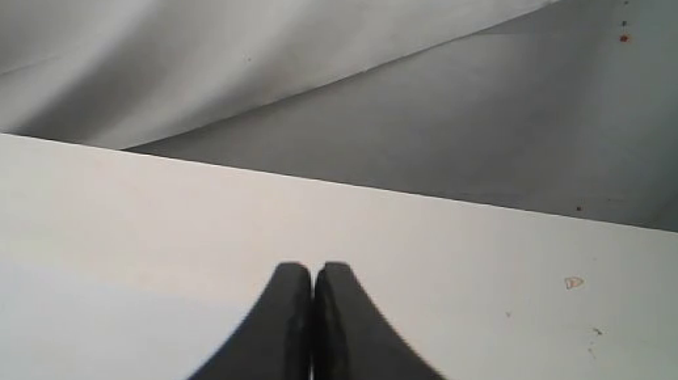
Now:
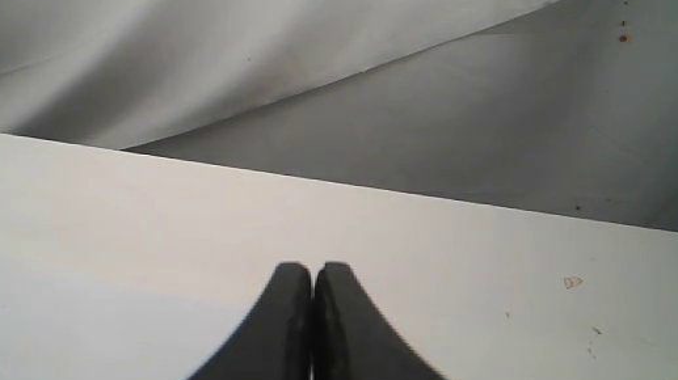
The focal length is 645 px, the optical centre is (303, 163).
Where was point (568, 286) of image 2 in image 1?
[569, 286]
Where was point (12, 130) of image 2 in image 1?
[12, 130]
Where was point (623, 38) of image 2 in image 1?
[624, 38]
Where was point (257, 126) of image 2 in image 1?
[257, 126]
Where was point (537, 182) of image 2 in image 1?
[537, 183]
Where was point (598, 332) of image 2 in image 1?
[598, 332]
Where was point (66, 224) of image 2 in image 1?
[64, 224]
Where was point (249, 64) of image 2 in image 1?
[249, 64]
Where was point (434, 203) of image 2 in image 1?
[434, 203]
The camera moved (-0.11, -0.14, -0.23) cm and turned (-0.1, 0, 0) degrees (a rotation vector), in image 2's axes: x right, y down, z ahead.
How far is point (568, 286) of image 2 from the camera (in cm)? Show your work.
Match in image 1: (569, 286)
Lens distortion: small
Without the rotation = (569, 286) rotated by (0.1, 0, 0) degrees = (569, 285)
Parallax in x = 569 − 568 = 1 px, too small to triangulate
Depth ≈ 56.2 cm
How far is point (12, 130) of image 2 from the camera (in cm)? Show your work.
Match in image 1: (12, 130)
Lens distortion: small
Without the rotation = (12, 130) rotated by (0.1, 0, 0) degrees = (12, 129)
Parallax in y = 129 − 130 = -1 px, too small to triangulate
Depth ≈ 118.9 cm
